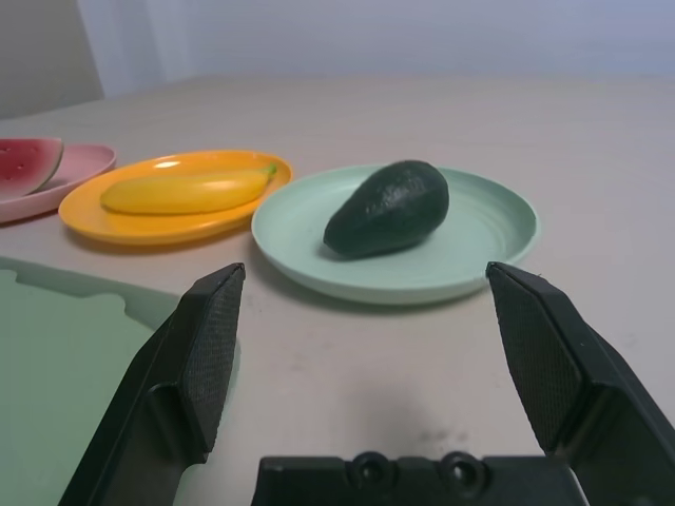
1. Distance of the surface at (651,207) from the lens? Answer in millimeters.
Close to 321 mm.
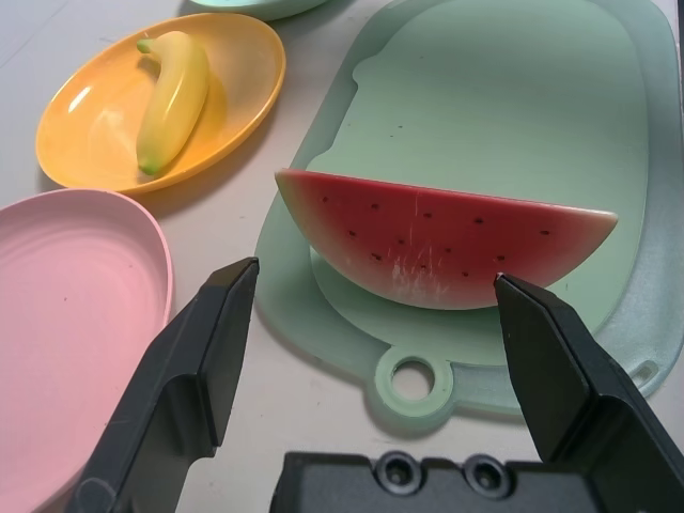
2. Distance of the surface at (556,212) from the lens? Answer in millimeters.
Close to 146 mm.
